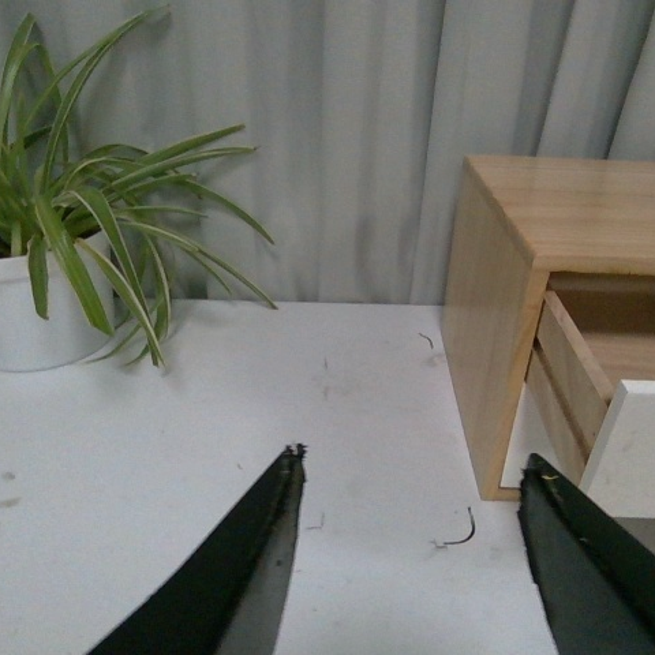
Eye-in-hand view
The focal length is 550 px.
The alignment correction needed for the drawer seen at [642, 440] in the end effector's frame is 4.6 inches right and 3.5 inches down.
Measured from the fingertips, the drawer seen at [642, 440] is 7.1 inches away.
